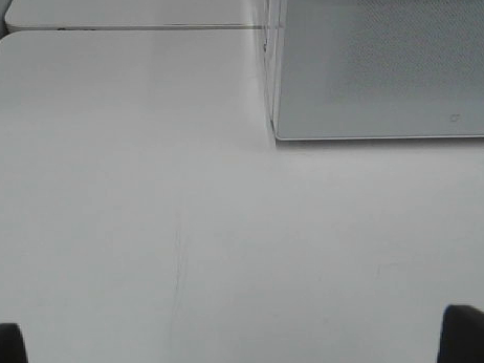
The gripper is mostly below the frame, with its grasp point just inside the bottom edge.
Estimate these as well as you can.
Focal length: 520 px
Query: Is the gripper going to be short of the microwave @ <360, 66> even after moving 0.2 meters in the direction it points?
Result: yes
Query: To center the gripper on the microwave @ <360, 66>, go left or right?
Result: right
